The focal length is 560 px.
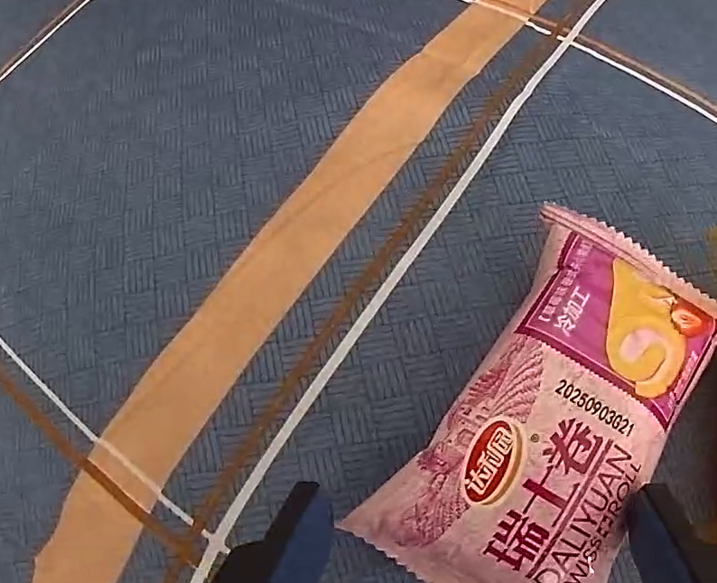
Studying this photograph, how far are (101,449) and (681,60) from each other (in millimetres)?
266

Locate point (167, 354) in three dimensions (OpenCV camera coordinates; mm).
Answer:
(-56, 17, 154)

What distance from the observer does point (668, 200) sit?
167 mm

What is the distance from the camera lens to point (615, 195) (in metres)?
0.169

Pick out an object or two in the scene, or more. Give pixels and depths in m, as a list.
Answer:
- pink swiss roll pack (552,442): 0.107 m

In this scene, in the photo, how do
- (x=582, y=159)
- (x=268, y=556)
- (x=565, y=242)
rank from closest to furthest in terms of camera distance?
(x=268, y=556) < (x=565, y=242) < (x=582, y=159)

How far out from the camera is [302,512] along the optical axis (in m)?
0.097

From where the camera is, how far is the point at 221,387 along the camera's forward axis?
0.149 metres

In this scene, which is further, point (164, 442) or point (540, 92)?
point (540, 92)

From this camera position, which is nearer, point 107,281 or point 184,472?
point 184,472

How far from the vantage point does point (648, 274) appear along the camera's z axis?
0.398 ft

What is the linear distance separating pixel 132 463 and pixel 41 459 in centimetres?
3.3

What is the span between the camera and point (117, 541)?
0.131m

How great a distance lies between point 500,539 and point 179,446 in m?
0.088

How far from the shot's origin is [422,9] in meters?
0.215

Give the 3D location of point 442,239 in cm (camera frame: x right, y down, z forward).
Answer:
(2.5, -1.6, 16.5)

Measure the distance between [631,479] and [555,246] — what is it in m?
0.058

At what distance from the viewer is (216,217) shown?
173 mm
